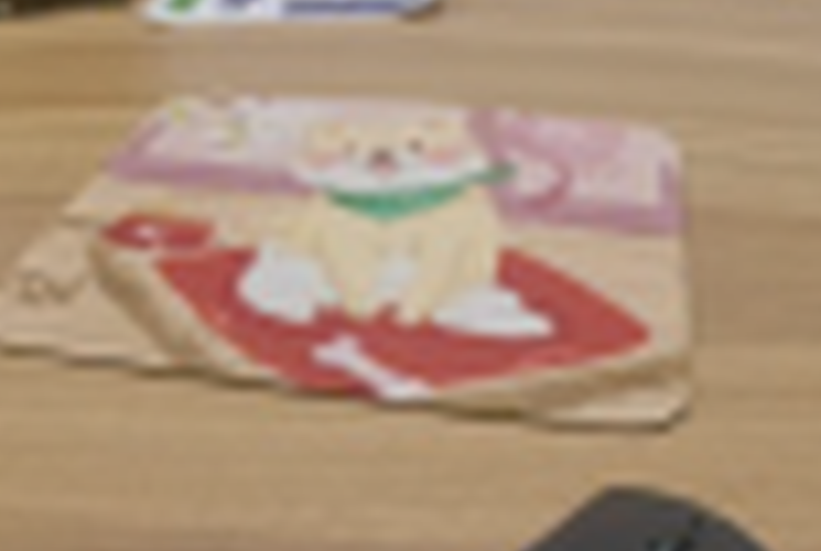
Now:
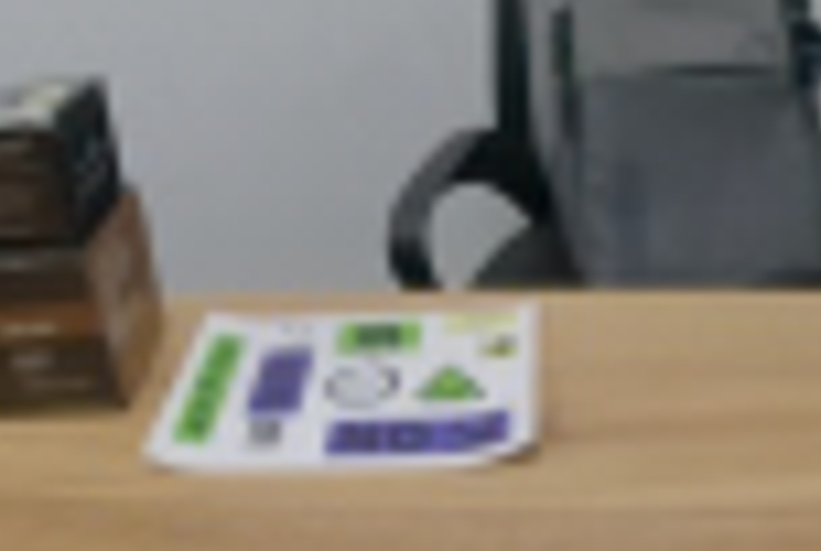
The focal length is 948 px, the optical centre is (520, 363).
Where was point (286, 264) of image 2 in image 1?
hidden
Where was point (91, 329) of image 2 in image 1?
out of view
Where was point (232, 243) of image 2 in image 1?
hidden
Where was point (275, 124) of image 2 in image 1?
out of view
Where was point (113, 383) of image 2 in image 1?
out of view
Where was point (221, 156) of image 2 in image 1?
out of view
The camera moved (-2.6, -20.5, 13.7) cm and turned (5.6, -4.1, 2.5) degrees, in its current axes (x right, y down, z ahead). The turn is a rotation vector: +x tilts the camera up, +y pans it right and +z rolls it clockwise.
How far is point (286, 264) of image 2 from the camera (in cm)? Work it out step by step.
Same point in image 1: hidden, so can't triangulate
Estimated depth ~ 183.4 cm
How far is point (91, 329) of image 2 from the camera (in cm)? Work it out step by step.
Same point in image 1: out of view, so can't triangulate
Estimated depth ~ 45.8 cm
